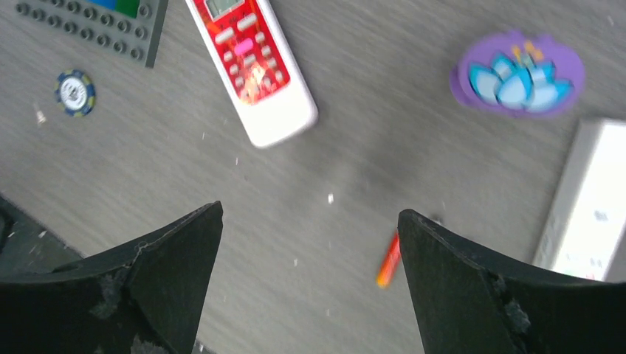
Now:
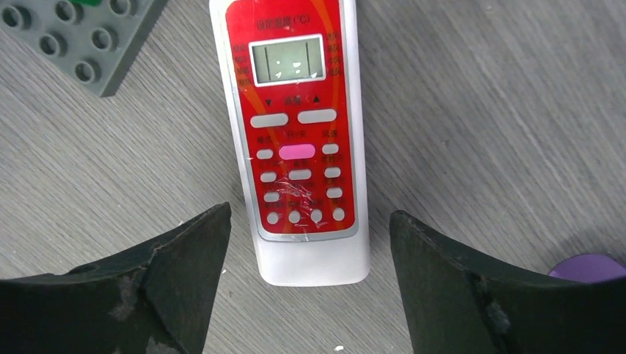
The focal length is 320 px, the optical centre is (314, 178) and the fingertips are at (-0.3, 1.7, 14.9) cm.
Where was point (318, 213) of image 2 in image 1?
[267, 80]
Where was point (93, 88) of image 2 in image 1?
[140, 62]
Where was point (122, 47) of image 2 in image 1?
[149, 35]
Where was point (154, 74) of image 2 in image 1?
[169, 46]
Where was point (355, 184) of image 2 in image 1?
[281, 52]
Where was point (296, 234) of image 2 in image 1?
[260, 99]
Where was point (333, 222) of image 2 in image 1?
[277, 82]
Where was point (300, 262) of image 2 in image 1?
[268, 117]
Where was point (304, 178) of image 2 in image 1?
[252, 61]
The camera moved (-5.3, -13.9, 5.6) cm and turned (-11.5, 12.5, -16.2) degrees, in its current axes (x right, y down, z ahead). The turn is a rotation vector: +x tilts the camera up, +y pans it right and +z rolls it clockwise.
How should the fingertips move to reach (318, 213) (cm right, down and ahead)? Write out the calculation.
Match in image 1: (267, 80)
Lens distortion: small
With the camera's turn undone = (267, 80) rotated by (11.5, -12.5, 16.2) degrees = (229, -24)
Shift in y = -24 - 213 = -237 px
Pixels from centre = -24 - 178 = -202 px
Depth = (focal length * move down - pixels from centre * move ahead) / shift = (320 * (-13.9) - (-202) * 5.6) / (-237) = (-4448 - (-1131.2)) / (-237) = -3316.8 / (-237) = 14.0 cm
Right of the camera = (x - centre x) * depth / focal length = (318 - 314) * 14.0 / 320 = 0.2 cm
Down from the camera = (y - centre y) * depth / focal length = (213 - 178) * 14.0 / 320 = 1.5 cm
From the fingertips = (right, down, depth) - fingertips = (0.2, 1.5, 14.0) - (-0.3, 1.7, 14.9) = (0.5, -0.2, -0.9) cm
Is that point where the fingertips would close? yes
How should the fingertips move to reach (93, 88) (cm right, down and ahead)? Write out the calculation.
Match in image 1: (140, 62)
Lens distortion: small
With the camera's turn undone = (140, 62) rotated by (11.5, -12.5, 16.2) degrees = (69, -116)
Shift in y = -116 - 88 = -204 px
Pixels from centre = -116 - 178 = -294 px
Depth = (focal length * move down - pixels from centre * move ahead) / shift = (320 * (-13.9) - (-294) * 5.6) / (-204) = (-4448 - (-1646.4)) / (-204) = -2801.6 / (-204) = 13.7 cm
Right of the camera = (x - centre x) * depth / focal length = (93 - 314) * 13.7 / 320 = -9.5 cm
Down from the camera = (y - centre y) * depth / focal length = (88 - 178) * 13.7 / 320 = -3.9 cm
From the fingertips = (right, down, depth) - fingertips = (-9.5, -3.9, 13.7) - (-0.3, 1.7, 14.9) = (-9.2, -5.6, -1.2) cm
Is that point where the fingertips would close? no
